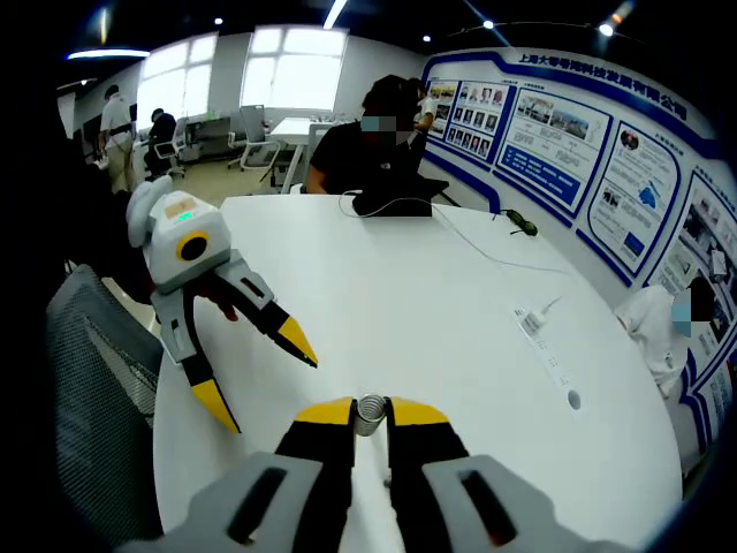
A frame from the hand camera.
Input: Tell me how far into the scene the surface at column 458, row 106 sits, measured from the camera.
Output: 264.8 centimeters.
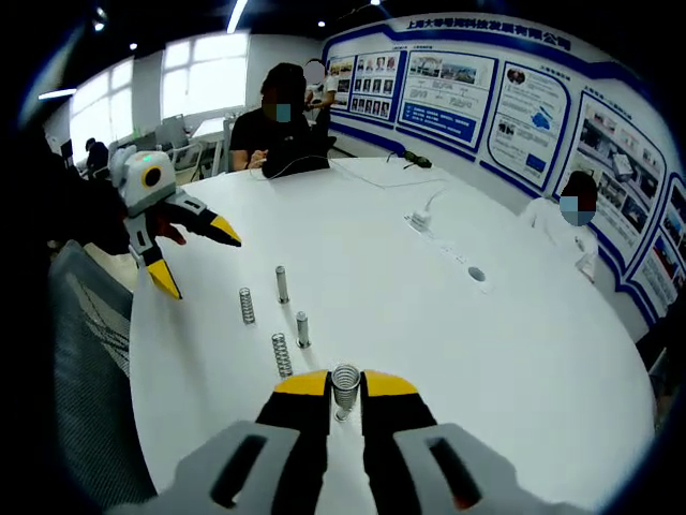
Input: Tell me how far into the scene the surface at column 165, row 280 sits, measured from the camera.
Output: 16.5 centimeters.
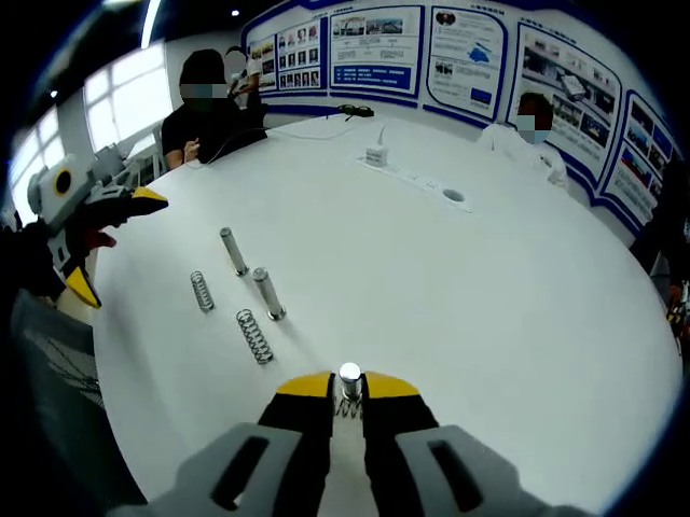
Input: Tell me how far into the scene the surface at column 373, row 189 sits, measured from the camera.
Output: 36.0 centimeters.
